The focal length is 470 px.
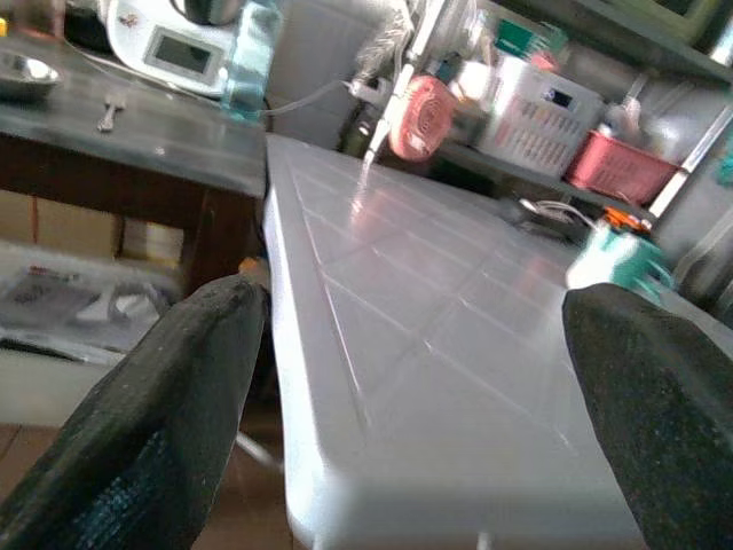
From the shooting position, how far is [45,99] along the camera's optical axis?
57.0 centimetres

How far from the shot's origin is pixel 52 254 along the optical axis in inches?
39.87

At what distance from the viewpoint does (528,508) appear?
23.1cm

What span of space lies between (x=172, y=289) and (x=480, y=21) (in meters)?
0.967

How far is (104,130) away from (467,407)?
1.695ft

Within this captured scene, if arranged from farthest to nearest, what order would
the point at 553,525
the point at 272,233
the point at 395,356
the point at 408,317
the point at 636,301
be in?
1. the point at 272,233
2. the point at 408,317
3. the point at 395,356
4. the point at 553,525
5. the point at 636,301

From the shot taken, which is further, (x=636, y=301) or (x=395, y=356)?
(x=395, y=356)

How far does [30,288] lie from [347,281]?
2.860 ft

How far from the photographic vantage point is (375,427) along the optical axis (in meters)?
0.243

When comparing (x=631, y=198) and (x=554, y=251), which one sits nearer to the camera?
(x=554, y=251)

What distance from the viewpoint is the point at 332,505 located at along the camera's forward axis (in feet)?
0.683

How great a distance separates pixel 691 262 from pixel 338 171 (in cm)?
87.8

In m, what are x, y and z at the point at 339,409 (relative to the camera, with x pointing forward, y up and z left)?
(0.247, -0.076, 0.014)

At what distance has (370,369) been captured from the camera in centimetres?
29.0

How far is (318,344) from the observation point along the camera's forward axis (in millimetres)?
297

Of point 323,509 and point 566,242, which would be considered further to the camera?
point 566,242

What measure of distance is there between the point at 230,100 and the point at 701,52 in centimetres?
107.3

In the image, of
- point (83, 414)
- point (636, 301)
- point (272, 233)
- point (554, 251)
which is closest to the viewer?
point (83, 414)

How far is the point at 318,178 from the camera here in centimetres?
69.2

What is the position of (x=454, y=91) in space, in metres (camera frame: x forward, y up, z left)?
(1.064, 0.408, -0.203)

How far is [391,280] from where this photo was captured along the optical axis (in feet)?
1.413

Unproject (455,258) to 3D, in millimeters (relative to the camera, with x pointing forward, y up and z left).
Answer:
(560, 11, -108)

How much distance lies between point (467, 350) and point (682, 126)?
107.6cm
